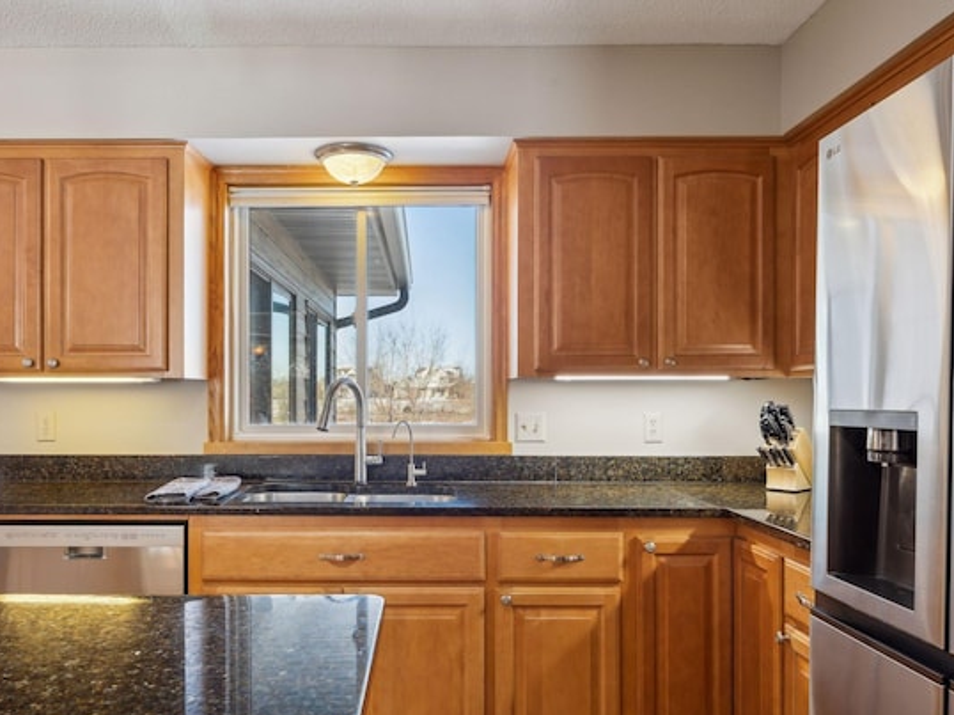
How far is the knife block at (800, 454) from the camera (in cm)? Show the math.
Edge pixels: (798, 428), (798, 492)
Actual size: about 21.6 cm
Size in pixels = 492 - 428 = 64 px
Focal length: about 710 px
Distance from the camera = focal length * actual size / size in pixels = 710 * 21.6 / 64 = 239.6 cm
